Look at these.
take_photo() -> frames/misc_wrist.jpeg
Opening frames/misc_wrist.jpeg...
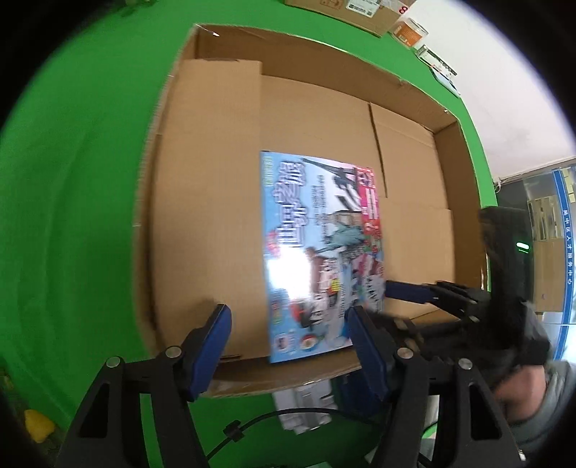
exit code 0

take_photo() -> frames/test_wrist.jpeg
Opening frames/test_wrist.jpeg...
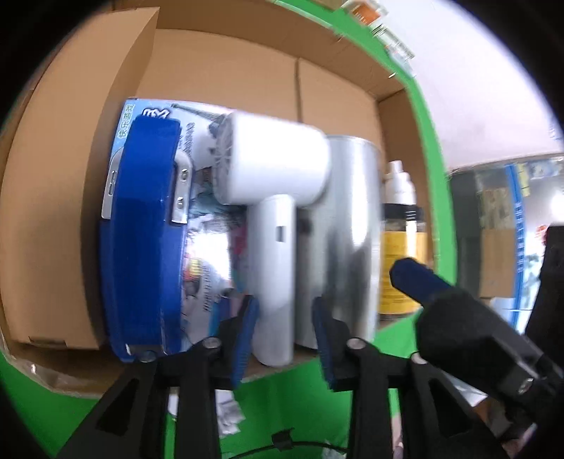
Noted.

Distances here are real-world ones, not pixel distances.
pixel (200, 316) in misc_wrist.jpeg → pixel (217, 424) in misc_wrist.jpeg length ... 158 millimetres
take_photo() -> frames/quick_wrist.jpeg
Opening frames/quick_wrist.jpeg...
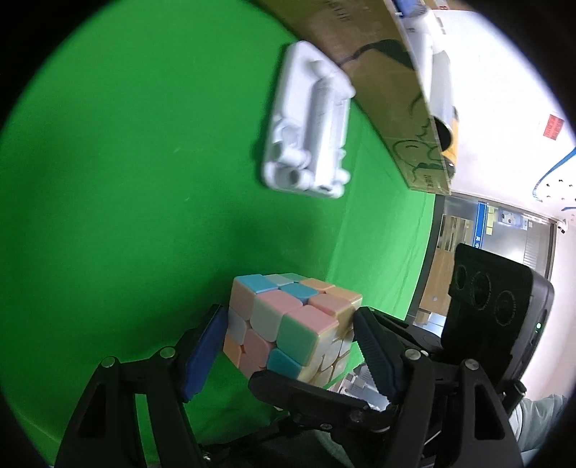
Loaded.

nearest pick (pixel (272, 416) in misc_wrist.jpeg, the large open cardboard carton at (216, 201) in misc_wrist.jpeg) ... The large open cardboard carton at (216, 201) in misc_wrist.jpeg
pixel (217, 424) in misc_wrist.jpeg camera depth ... 177 millimetres
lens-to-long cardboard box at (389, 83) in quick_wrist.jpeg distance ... 120 millimetres
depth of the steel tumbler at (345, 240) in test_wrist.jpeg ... 138 millimetres
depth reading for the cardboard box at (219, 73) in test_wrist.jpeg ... 166 millimetres
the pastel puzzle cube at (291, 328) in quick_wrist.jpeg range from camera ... 85 millimetres
